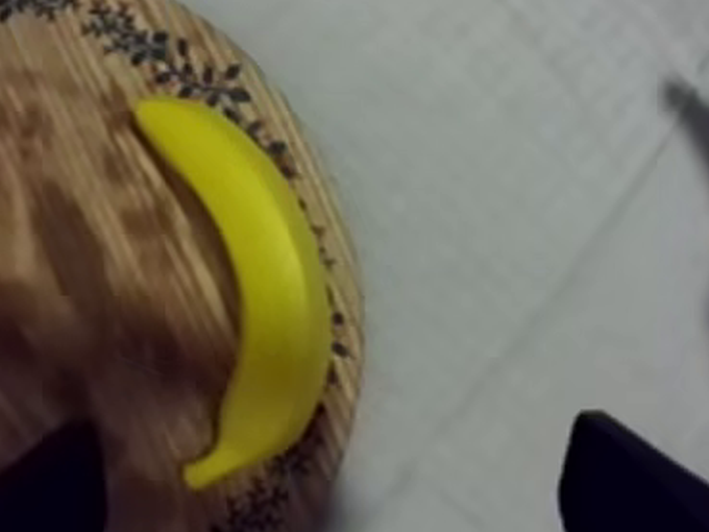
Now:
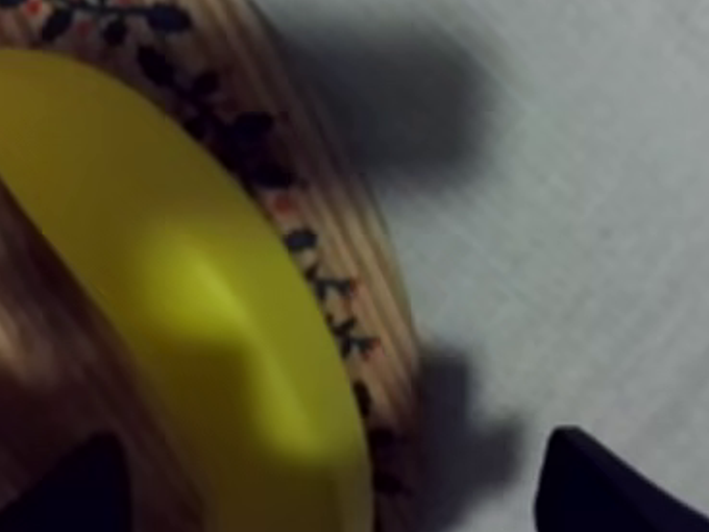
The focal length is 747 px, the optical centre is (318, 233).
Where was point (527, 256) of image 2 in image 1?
[420, 235]
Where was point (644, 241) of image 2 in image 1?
[493, 234]
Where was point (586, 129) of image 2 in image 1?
[453, 168]
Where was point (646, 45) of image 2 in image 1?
[489, 124]
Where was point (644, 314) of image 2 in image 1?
[498, 278]
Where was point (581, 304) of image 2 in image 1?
[455, 267]
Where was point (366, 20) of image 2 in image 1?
[332, 105]
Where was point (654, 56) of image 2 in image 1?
[494, 130]
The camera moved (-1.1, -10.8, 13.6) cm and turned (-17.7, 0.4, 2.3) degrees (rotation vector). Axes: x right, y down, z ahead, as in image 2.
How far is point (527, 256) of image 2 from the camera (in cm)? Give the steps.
In image 1: (420, 235)
Lens distortion: small
Corrected for the turn = (420, 235) rotated by (17.7, -0.4, -2.3) degrees = (415, -7)
Parallax in y = -7 - 256 = -263 px
Pixels from centre = -7 - 233 = -240 px
Depth = (focal length * move down - pixels from centre * move ahead) / parallax = (747 * (-10.8) - (-240) * 13.6) / (-263) = (-8067.6 - (-3264)) / (-263) = -4803.6 / (-263) = 18.3 cm
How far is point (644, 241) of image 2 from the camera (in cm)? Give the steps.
In image 1: (493, 234)
Lens distortion: too large to triangulate
Estimated depth: about 18.6 cm
